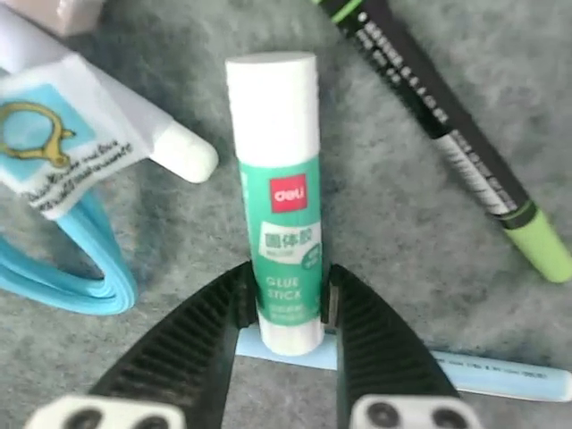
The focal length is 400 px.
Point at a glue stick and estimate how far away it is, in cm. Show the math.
Pixel: (277, 179)
Edge pixels: (245, 207), (319, 202)
Size in the image = sqrt((319 - 245)**2 + (207 - 202)**2) = 74 px
Real size ~ 2.0 cm
Distance = focal length * real size / size in the image = 400 * 2.0 / 74 = 10.8 cm
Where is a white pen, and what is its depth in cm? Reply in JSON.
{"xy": [179, 152], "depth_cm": 10.4}
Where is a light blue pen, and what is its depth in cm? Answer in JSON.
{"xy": [500, 380], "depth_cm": 13.7}
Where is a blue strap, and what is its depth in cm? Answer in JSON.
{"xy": [111, 288], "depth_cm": 12.3}
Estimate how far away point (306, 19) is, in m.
0.097
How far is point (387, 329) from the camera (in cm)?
10.0
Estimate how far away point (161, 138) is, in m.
0.103
